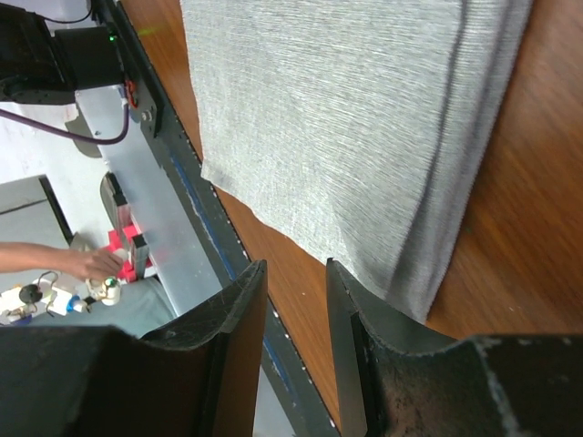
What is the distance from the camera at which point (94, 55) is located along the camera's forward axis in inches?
15.25

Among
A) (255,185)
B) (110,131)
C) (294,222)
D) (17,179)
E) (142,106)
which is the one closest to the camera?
(294,222)

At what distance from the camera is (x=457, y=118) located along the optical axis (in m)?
0.121

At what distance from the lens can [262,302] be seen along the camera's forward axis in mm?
130

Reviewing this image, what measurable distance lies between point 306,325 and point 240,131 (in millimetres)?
168

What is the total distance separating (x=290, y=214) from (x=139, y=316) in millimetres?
939

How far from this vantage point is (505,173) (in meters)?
0.126

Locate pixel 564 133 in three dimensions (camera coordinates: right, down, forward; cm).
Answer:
(8.0, -2.8, 10.7)

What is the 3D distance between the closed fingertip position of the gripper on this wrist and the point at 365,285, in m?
0.060

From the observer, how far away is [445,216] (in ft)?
0.467

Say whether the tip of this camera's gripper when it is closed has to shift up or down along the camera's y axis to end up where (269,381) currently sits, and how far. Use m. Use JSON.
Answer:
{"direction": "down", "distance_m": 0.174}

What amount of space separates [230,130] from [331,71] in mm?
132

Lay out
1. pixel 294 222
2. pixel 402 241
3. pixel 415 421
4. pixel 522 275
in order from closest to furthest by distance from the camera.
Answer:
pixel 415 421
pixel 522 275
pixel 402 241
pixel 294 222

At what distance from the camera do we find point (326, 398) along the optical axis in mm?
331

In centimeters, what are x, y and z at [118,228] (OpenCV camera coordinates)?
(-47.4, 1.0, 94.0)

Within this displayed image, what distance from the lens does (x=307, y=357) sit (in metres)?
0.329

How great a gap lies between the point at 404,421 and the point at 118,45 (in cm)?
46.9

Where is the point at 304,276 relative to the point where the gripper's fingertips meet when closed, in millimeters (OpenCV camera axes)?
(6, 22, 127)

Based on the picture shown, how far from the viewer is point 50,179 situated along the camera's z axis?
225.4 cm

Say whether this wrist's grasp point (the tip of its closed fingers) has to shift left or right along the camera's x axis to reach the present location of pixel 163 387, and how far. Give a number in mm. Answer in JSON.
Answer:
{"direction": "left", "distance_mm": 16}

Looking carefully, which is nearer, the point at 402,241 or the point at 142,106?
the point at 402,241

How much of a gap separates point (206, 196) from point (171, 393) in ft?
1.156

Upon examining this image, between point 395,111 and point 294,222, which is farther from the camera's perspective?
point 294,222

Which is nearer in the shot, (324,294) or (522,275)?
(522,275)

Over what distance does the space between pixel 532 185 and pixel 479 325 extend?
7.0 centimetres

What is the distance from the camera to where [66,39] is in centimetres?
37.3

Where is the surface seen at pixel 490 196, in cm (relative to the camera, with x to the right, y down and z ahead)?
(7.2, -1.0, 13.3)
